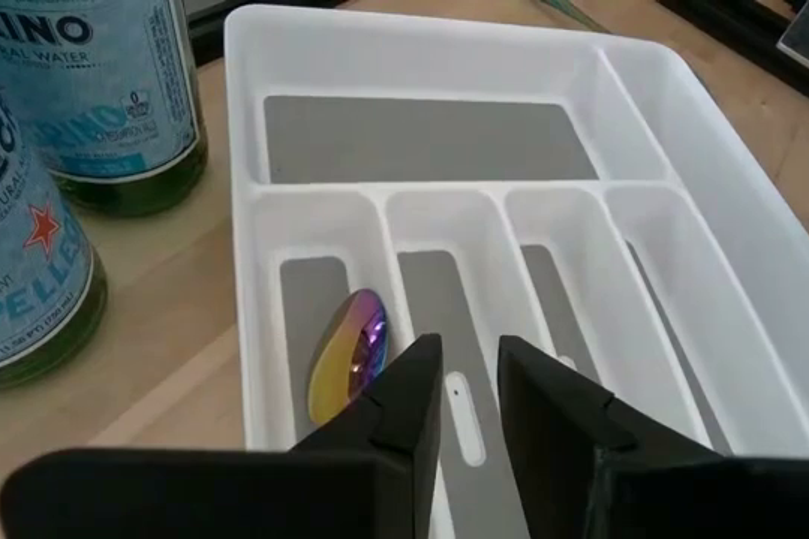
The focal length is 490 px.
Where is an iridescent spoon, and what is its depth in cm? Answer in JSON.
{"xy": [354, 342], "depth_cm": 20.3}
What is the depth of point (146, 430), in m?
0.19
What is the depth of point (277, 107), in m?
0.29
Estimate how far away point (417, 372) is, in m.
0.08
